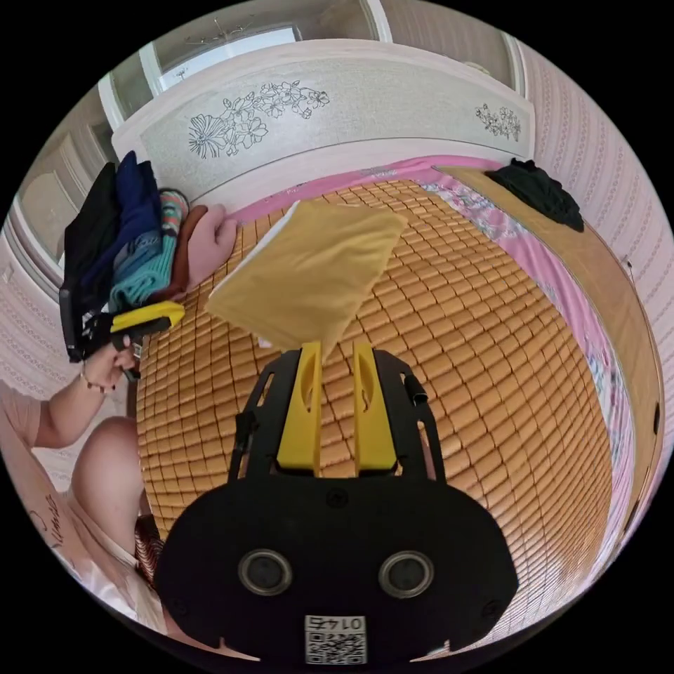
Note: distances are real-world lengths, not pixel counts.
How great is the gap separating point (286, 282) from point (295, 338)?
0.373 feet

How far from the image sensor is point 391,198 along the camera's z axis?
465 mm

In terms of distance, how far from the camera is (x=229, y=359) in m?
0.309

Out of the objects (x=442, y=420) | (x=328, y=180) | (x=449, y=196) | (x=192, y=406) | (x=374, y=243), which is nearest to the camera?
(x=442, y=420)

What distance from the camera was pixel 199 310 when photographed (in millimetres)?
375

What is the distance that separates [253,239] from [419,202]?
47.2cm

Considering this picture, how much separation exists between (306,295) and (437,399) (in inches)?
10.38

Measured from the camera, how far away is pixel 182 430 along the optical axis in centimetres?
26.4

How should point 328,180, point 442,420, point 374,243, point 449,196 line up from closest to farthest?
1. point 442,420
2. point 374,243
3. point 449,196
4. point 328,180

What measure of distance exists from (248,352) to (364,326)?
195 mm

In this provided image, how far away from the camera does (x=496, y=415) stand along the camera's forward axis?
217 millimetres

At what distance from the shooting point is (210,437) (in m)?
0.255

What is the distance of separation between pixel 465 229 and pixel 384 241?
0.793ft

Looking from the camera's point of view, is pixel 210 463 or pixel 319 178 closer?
pixel 210 463

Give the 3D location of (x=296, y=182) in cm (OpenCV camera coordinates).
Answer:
(-15.3, -58.9, 57.1)

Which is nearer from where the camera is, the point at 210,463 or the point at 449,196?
the point at 210,463

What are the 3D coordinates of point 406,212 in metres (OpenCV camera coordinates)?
(0.177, -0.340, 0.426)

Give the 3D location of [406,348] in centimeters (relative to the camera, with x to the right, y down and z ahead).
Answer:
(9.9, 0.7, 27.9)

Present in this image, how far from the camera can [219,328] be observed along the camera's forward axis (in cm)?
34.3

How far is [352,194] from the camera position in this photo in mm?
495

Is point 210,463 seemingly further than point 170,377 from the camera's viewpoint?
No

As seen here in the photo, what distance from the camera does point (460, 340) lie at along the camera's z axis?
271mm

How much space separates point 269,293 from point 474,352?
0.364 meters
